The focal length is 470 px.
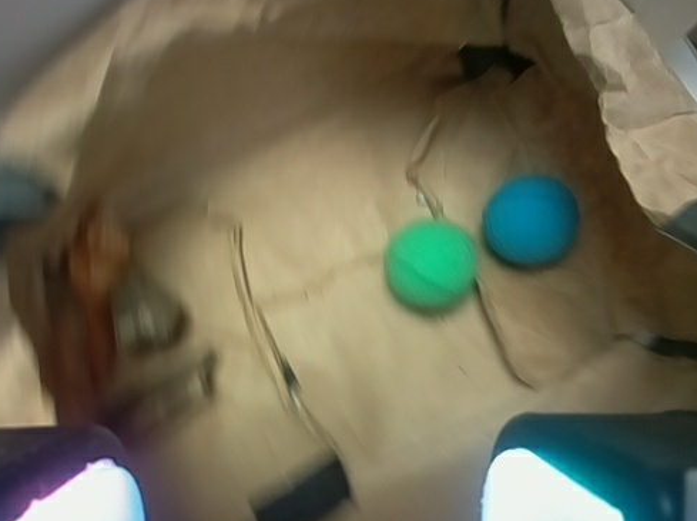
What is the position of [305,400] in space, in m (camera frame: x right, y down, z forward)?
(-0.020, 0.068, 0.224)

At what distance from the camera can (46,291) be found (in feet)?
0.679

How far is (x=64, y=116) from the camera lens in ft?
0.469

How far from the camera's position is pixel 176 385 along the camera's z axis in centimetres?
21.2

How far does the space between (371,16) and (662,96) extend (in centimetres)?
11.1

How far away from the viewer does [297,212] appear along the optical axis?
0.242m

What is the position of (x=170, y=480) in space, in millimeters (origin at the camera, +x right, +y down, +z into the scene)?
(-85, 106, 211)

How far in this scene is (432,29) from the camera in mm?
196

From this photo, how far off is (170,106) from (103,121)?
4.1cm

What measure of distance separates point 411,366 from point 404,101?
5.34 inches

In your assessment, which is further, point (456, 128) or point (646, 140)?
point (456, 128)

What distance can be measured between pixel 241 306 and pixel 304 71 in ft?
0.384

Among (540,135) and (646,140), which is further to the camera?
(540,135)

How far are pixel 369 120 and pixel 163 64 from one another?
114mm

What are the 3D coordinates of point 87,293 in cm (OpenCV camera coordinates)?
(-12.1, 1.5, 20.6)

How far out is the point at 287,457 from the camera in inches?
8.53

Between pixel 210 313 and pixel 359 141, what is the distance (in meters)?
0.117

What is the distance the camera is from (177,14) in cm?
15.9

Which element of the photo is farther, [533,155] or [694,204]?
[533,155]

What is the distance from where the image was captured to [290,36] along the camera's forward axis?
0.197 meters

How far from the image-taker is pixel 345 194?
0.245 metres
